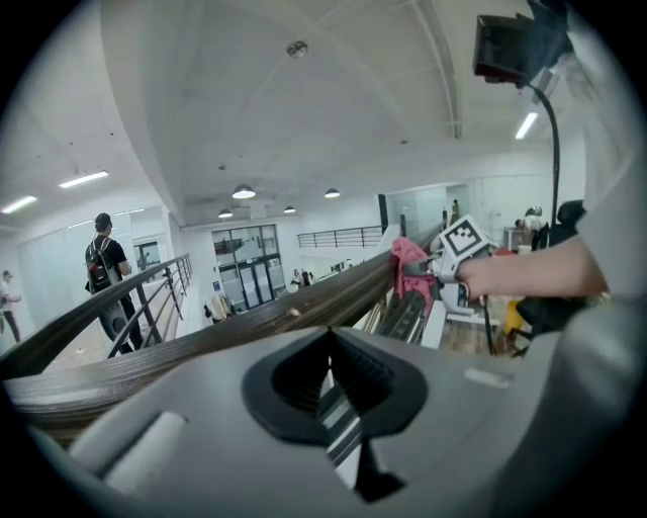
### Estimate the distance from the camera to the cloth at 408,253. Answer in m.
It's about 0.33 m away.

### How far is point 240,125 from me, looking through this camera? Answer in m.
The depth is 2.42 m.

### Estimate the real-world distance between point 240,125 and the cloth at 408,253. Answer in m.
approx 3.91 m

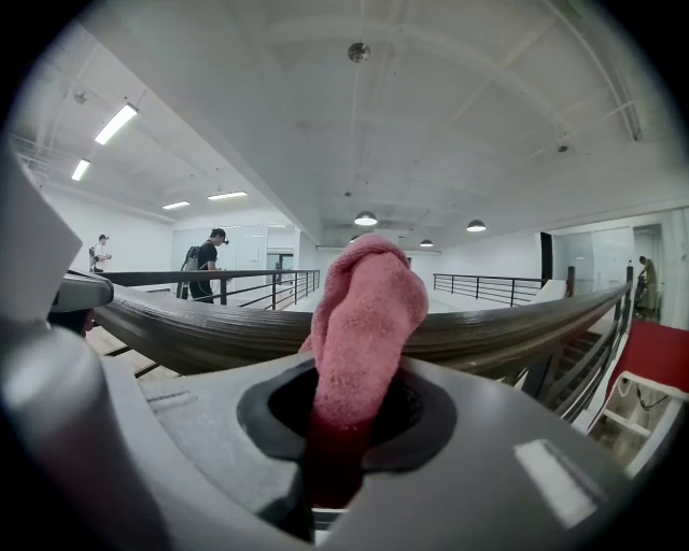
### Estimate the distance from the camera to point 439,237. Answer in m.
It's about 6.81 m away.

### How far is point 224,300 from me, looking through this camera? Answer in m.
The depth is 1.31 m.

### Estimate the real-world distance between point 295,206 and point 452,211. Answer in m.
approx 5.21 m

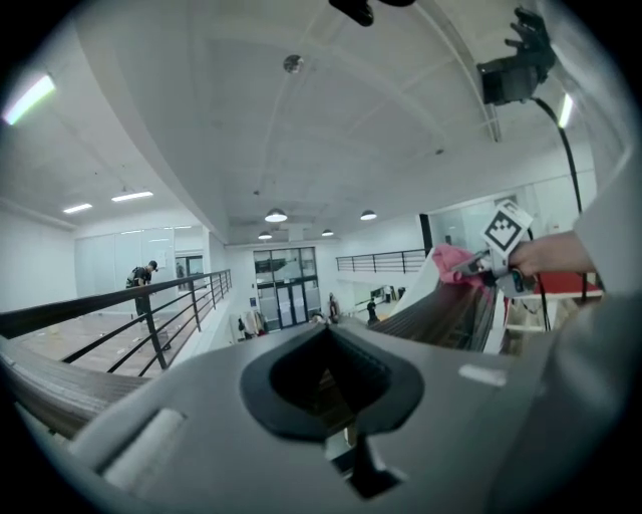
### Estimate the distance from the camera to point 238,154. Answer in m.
It's about 2.76 m away.

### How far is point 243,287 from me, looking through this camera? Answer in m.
The depth is 6.29 m.

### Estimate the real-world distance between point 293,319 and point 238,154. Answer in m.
approx 7.51 m

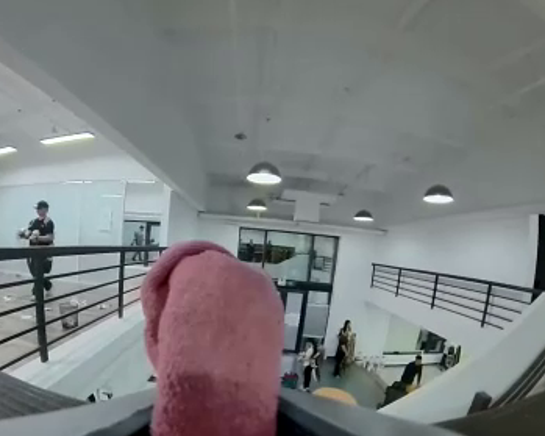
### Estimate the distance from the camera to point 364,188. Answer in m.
It's about 6.85 m away.

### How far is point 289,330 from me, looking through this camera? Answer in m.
The depth is 7.37 m.

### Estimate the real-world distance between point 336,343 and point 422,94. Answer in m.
approx 7.18 m

